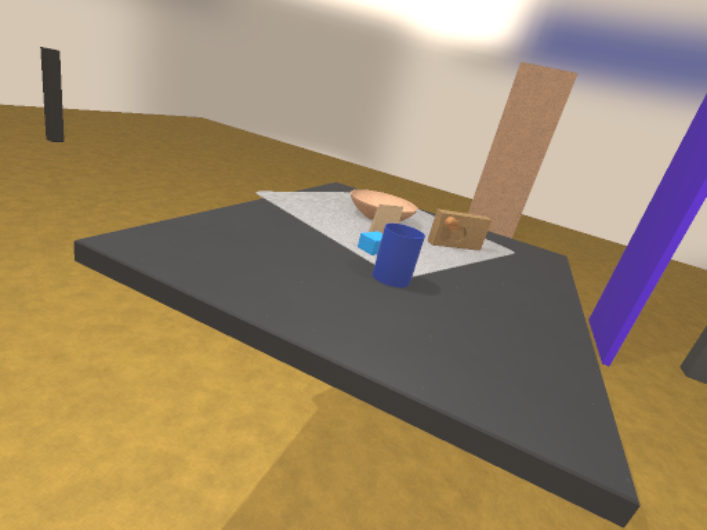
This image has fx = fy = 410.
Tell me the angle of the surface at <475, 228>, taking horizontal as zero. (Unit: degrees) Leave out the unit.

90

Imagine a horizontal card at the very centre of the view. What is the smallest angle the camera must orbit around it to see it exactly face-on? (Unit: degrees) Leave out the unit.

68

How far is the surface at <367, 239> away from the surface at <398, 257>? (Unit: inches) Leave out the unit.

4.6

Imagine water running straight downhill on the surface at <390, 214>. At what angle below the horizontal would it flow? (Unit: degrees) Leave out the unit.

90

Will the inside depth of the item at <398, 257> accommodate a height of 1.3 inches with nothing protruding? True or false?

true

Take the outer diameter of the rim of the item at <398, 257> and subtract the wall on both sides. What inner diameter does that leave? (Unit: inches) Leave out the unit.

2.1

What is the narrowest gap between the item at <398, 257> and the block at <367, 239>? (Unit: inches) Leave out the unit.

2.0

